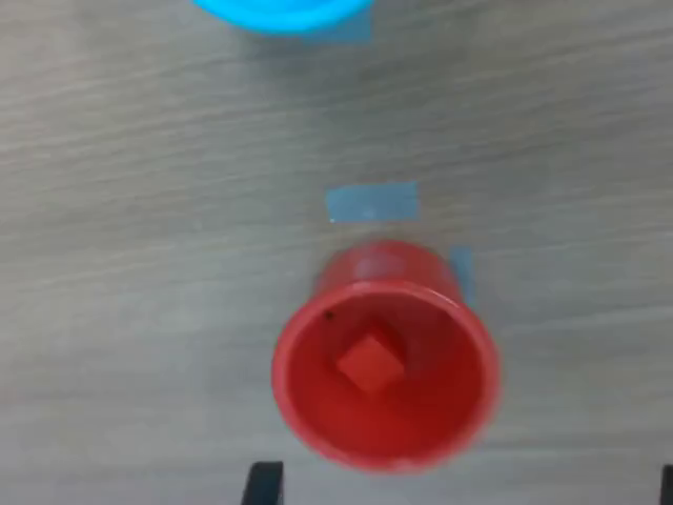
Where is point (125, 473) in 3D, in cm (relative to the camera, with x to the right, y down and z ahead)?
(-12.8, 13.4, 39.5)

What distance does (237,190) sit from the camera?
31.5 centimetres

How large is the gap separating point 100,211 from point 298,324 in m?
0.135

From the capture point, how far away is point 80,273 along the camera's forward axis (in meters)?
0.342

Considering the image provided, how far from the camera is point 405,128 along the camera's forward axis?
0.296m

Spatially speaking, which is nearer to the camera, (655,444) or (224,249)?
(224,249)

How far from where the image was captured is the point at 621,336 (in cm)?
33.1

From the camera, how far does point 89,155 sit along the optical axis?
31.4 centimetres

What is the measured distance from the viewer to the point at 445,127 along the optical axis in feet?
0.966

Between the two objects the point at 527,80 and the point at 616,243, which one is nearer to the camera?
the point at 527,80

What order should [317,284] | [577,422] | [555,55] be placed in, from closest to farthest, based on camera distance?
[555,55], [317,284], [577,422]

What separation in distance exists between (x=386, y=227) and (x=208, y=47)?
117 mm

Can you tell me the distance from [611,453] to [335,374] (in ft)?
0.539

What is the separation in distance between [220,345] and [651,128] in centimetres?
23.8

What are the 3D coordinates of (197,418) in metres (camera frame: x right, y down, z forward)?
(-0.080, 0.095, 0.374)

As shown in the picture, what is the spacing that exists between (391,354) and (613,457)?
152 millimetres

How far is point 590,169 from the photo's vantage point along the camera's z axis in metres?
0.297

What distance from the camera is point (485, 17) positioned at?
0.274m

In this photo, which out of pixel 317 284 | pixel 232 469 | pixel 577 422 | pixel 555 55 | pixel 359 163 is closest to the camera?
pixel 555 55

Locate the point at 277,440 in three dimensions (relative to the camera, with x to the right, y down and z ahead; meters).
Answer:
(-0.034, 0.108, 0.376)

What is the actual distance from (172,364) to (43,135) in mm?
138

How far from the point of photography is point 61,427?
1.263 ft

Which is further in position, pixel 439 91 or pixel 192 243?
pixel 192 243
